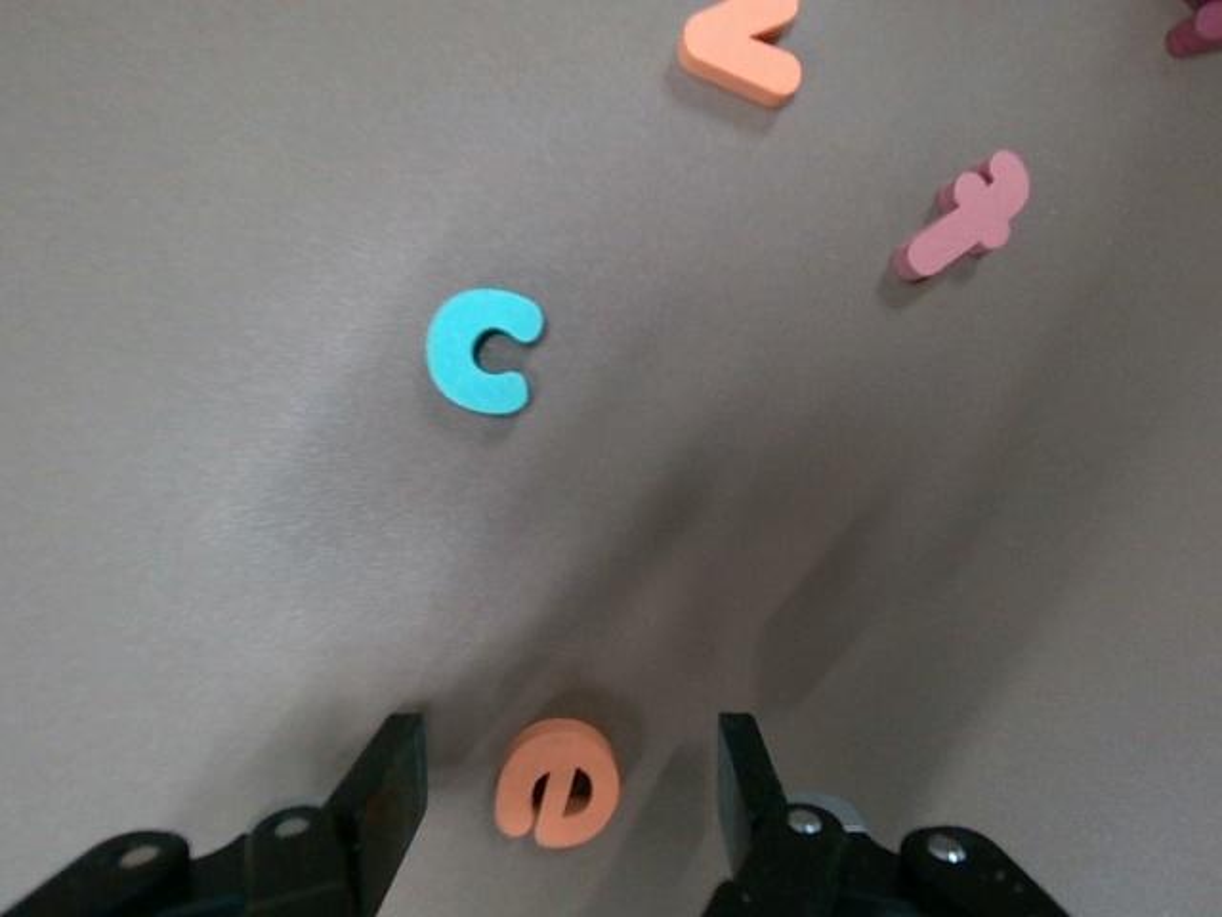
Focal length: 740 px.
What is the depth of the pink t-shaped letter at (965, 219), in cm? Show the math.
Actual span ≈ 3.4 cm
Endpoints: (892, 264), (1029, 180)
Span in pixels = √((1029 - 892)² + (264 - 180)²) = 161 px
Depth = focal length × actual span / span in pixels = 740 × 3.4 / 161 = 15.6 cm
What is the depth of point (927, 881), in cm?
9.7
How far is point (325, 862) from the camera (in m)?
0.102
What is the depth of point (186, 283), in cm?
14.5
